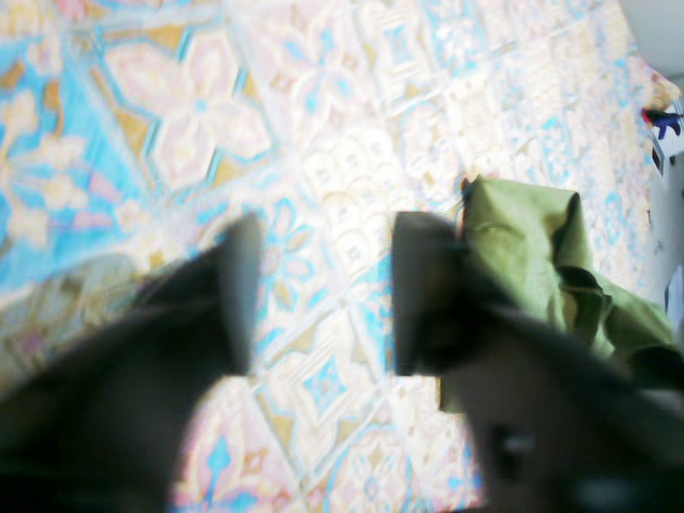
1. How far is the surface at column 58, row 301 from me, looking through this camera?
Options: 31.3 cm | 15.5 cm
15.5 cm
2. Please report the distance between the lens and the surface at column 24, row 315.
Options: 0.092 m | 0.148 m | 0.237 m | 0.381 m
0.148 m
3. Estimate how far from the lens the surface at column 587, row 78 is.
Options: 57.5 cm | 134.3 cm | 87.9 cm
57.5 cm
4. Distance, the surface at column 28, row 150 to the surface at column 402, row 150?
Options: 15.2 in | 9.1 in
9.1 in
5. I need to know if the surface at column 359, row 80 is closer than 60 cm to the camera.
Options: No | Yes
Yes
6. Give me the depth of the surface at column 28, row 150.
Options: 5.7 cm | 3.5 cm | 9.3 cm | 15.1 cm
15.1 cm
